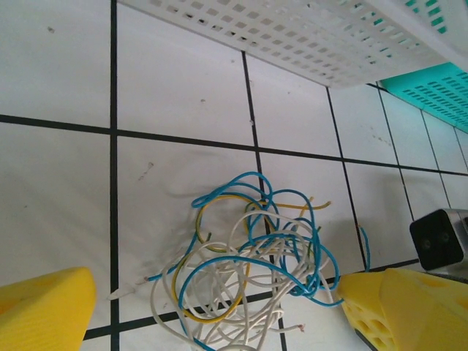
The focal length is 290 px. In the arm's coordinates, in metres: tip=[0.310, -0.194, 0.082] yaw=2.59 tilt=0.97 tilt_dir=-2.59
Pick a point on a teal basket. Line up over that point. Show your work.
Teal basket: pixel (436, 89)
Going straight down, the gripper lands at: (167, 283)
Offset right in the picture ~ 0.284 m
Offset up in the picture ~ 0.210 m
Picture right, in the arm's axes = (cos(yaw), sin(yaw)) = (cos(2.59), sin(2.59)) = (-0.852, 0.524)
Picture up, in the arm's axes = (-sin(yaw), cos(yaw)) = (-0.524, -0.852)
Move = offset right * picture right + offset up * picture up = 0.284 * (-0.852, 0.524) + 0.210 * (-0.524, -0.852) = (-0.352, -0.030) m
Goal = tip + move = (0.310, -0.194) + (-0.352, -0.030) = (-0.042, -0.224) m
Length of the move = sqrt((-0.352)**2 + (-0.030)**2) = 0.353 m
Lined up already (within 0.02 m)? 0.353 >= 0.02, so no
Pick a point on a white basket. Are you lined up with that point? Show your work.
White basket: pixel (338, 43)
Going straight down, the gripper lands at: (167, 283)
Offset right in the picture ~ 0.088 m
Offset up in the picture ~ 0.156 m
Picture right, in the arm's axes = (cos(yaw), sin(yaw)) = (cos(2.59), sin(2.59)) = (-0.852, 0.524)
Picture up, in the arm's axes = (-sin(yaw), cos(yaw)) = (-0.524, -0.852)
Move = offset right * picture right + offset up * picture up = 0.088 * (-0.852, 0.524) + 0.156 * (-0.524, -0.852) = (-0.157, -0.087) m
Goal = tip + move = (0.310, -0.194) + (-0.157, -0.087) = (0.153, -0.281) m
Length of the move = sqrt((-0.157)**2 + (-0.087)**2) = 0.179 m
Lined up (within 0.02 m)? 0.179 >= 0.02, so no
